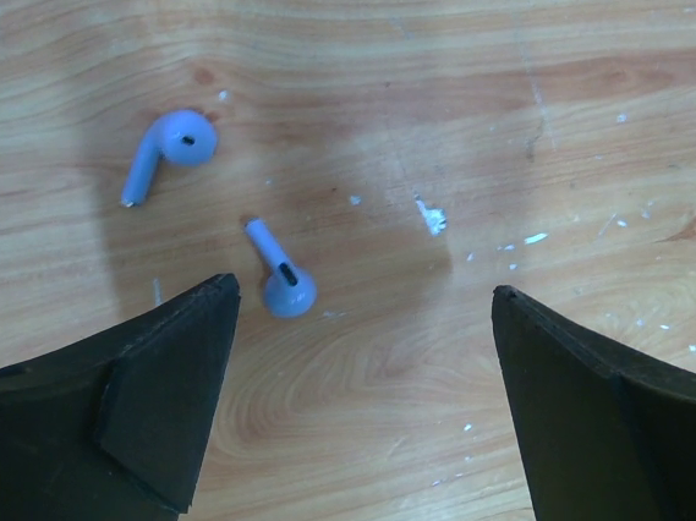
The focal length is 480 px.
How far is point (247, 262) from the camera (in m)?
0.152
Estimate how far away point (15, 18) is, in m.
0.123
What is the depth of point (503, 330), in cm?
13.6
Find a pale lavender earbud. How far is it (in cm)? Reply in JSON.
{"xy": [180, 136], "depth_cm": 12.7}
